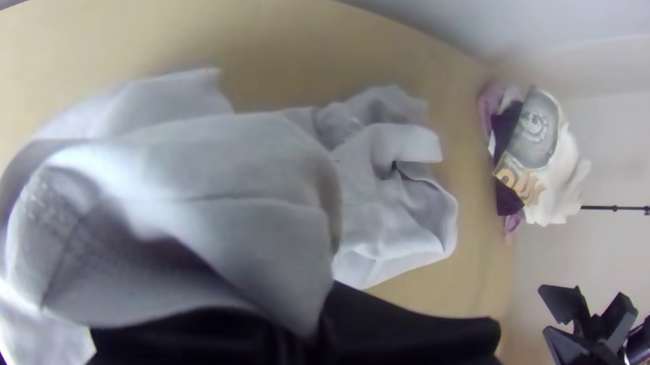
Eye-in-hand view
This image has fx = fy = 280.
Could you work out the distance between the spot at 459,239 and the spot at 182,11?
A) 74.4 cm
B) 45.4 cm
B
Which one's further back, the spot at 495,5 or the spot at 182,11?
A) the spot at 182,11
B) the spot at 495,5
B
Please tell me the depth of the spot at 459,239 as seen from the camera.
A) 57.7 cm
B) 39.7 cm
B
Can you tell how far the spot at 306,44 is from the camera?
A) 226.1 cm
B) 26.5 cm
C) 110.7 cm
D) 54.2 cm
B
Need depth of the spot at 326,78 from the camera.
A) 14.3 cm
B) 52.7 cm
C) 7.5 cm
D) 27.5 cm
D
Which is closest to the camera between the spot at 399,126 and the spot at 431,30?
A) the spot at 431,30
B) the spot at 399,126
B
